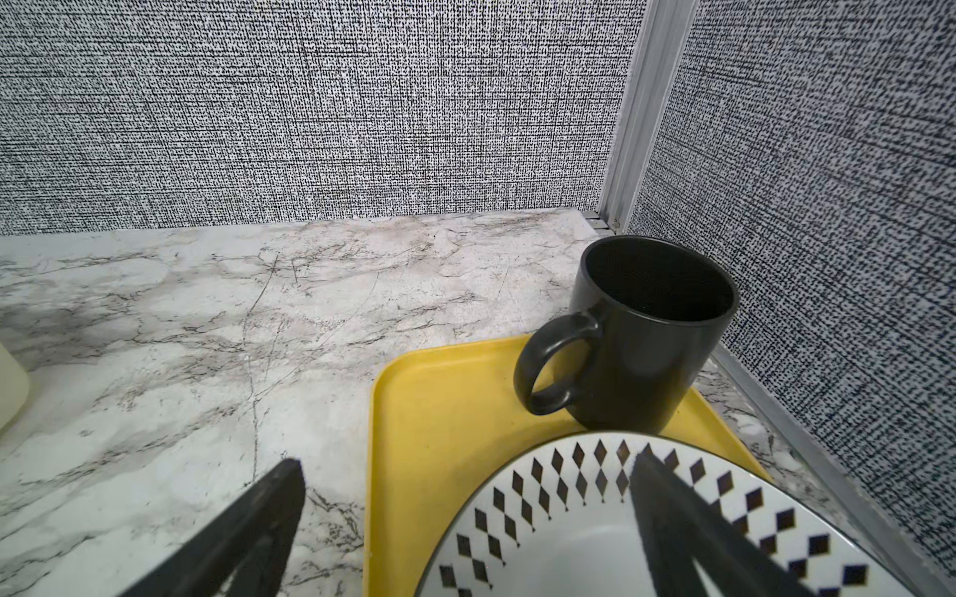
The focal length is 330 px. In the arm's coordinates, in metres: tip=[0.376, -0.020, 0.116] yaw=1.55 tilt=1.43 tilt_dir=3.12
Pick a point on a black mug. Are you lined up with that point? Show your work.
Black mug: at (646, 335)
Where the gripper would land, going straight down: (468, 580)
Gap right in the image ≈ 0.089 m
Gap up in the image ≈ 0.077 m
Image right, in the arm's axes = (cos(yaw), sin(yaw)) = (cos(1.55), sin(1.55)) = (0.021, 1.000)
Image up, in the arm's axes = (-sin(yaw), cos(yaw)) = (-1.000, 0.021)
Move = gap right × image right + gap up × image up = 0.089 × (0.021, 1.000) + 0.077 × (-1.000, 0.021) = (-0.075, 0.091) m
Goal = tip + move = (0.376, -0.020) + (-0.075, 0.091) = (0.301, 0.071) m
Distance to move = √((-0.075)² + 0.091²) = 0.118 m
Lined up (within 0.02 m)? 0.118 ≥ 0.02, so no
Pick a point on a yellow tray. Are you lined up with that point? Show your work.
Yellow tray: at (440, 414)
Where the gripper would land, going straight down: (468, 580)
Gap right in the image ≈ -0.019 m
Gap up in the image ≈ 0.093 m
Image right, in the arm's axes = (cos(yaw), sin(yaw)) = (cos(1.55), sin(1.55)) = (0.021, 1.000)
Image up, in the arm's axes = (-sin(yaw), cos(yaw)) = (-1.000, 0.021)
Move = gap right × image right + gap up × image up = -0.019 × (0.021, 1.000) + 0.093 × (-1.000, 0.021) = (-0.093, -0.017) m
Goal = tip + move = (0.376, -0.020) + (-0.093, -0.017) = (0.283, -0.037) m
Distance to move = √((-0.093)² + (-0.017)²) = 0.095 m
Lined up (within 0.02 m)? 0.095 ≥ 0.02, so no
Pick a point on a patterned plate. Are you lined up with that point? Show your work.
Patterned plate: at (543, 517)
Where the gripper would land, going straight down: (468, 580)
Gap right in the image ≈ 0.038 m
Gap up in the image ≈ 0.029 m
Image right, in the arm's axes = (cos(yaw), sin(yaw)) = (cos(1.55), sin(1.55)) = (0.021, 1.000)
Image up, in the arm's axes = (-sin(yaw), cos(yaw)) = (-1.000, 0.021)
Move = gap right × image right + gap up × image up = 0.038 × (0.021, 1.000) + 0.029 × (-1.000, 0.021) = (-0.028, 0.039) m
Goal = tip + move = (0.376, -0.020) + (-0.028, 0.039) = (0.348, 0.019) m
Distance to move = √((-0.028)² + 0.039²) = 0.048 m
Lined up (within 0.02 m)? 0.048 ≥ 0.02, so no
